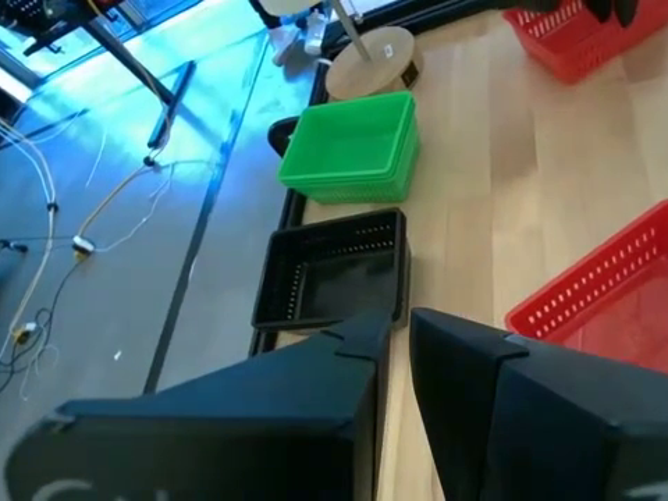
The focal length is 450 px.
Input: Which is closest to the camera between point (606, 313) and point (11, 255)?
Output: point (606, 313)
Input: Estimate depth: point (544, 60).
Output: 0.509 m
Input: how far is point (544, 60) from point (606, 313) in real life
Output: 0.313 m
Input: At what distance from the camera does point (561, 203) appear?
Output: 0.432 m
Input: Please compute the straight-line distance between point (558, 146) and point (561, 203).
Output: 0.074 m
Input: What is the distance between the camera and point (258, 125)?
Output: 2.430 m
Input: how about point (479, 188), is it farther than 0.2 m from the camera
Write 1 for yes and 0 for no.
Output: 1
